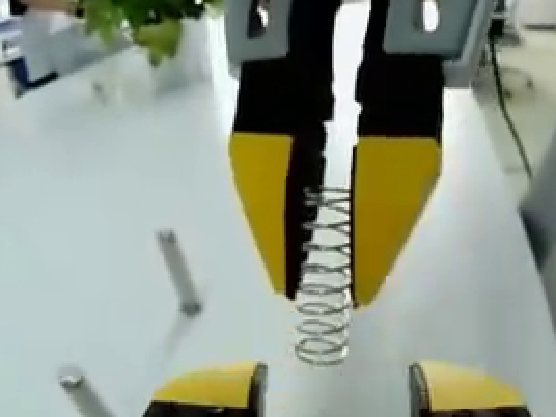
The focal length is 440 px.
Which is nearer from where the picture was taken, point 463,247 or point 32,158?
point 463,247

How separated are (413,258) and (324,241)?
166 millimetres

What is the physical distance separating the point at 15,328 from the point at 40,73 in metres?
1.343

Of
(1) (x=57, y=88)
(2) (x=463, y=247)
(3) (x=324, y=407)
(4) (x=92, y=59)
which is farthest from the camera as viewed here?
(4) (x=92, y=59)

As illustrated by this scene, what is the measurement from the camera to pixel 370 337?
0.225m

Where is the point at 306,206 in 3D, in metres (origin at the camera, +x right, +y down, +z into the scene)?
(0.008, -0.001, 0.128)

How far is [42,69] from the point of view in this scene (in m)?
1.312

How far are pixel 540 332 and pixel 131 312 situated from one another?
0.245m

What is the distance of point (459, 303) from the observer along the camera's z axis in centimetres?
23.1

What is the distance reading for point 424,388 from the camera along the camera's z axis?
0.092 m

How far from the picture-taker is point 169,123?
622 mm

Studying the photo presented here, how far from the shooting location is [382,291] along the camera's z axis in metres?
0.254

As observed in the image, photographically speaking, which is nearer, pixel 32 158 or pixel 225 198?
pixel 225 198

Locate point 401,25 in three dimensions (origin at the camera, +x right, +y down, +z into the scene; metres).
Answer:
(0.033, -0.049, 0.108)

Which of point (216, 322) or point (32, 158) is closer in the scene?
point (216, 322)

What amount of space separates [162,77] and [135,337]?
0.637 m

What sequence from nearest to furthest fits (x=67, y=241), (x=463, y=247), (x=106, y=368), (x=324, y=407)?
1. (x=324, y=407)
2. (x=106, y=368)
3. (x=463, y=247)
4. (x=67, y=241)

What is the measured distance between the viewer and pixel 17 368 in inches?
9.23

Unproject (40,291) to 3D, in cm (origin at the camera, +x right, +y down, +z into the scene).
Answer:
(-18.8, 6.8, 30.5)

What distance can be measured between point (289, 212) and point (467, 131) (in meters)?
0.373

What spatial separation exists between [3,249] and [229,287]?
0.831ft

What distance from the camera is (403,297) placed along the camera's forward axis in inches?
9.67

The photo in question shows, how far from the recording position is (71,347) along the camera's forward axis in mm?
250
